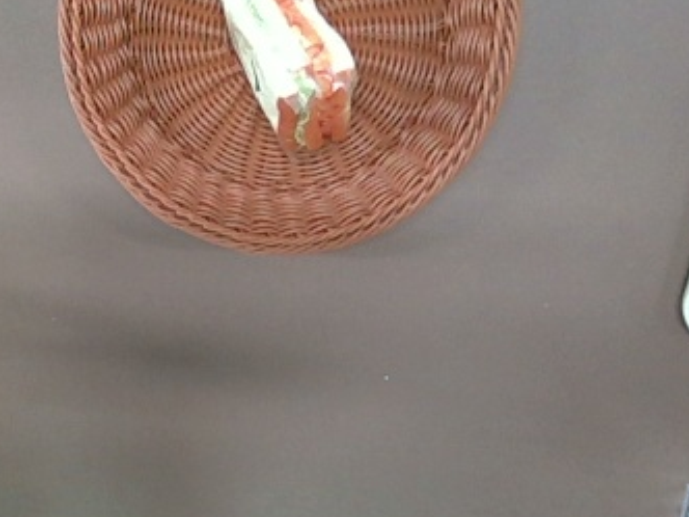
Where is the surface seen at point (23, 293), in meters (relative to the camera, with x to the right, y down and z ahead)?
(-0.262, 0.028, 0.629)

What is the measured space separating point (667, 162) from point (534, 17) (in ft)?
0.464

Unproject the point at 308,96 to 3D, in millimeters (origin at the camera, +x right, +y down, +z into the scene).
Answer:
(-22, -90, 462)

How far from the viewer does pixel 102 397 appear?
65.7 centimetres

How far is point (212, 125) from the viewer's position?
23.06 inches

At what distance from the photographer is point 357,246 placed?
62.6 centimetres

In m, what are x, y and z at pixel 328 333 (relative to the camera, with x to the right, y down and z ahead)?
(-0.014, 0.060, 0.645)

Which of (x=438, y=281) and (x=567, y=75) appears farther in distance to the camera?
(x=438, y=281)

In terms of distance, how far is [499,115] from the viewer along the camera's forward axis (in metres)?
0.601

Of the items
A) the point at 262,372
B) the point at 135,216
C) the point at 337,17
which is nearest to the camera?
the point at 337,17

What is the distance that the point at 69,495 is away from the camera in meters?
0.684

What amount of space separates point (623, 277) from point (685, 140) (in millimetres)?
104

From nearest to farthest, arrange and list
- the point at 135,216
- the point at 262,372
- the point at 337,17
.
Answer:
the point at 337,17 < the point at 135,216 < the point at 262,372

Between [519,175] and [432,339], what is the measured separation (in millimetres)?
140

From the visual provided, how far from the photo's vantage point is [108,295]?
632 mm

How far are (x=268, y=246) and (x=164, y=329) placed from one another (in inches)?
5.36

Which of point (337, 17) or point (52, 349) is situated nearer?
point (337, 17)

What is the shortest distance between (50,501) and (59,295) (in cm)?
20.0

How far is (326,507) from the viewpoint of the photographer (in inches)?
27.20

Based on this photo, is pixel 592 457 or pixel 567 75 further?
pixel 592 457

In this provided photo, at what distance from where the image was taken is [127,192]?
23.92 inches

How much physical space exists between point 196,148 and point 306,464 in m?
0.282

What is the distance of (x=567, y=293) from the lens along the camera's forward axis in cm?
64.1
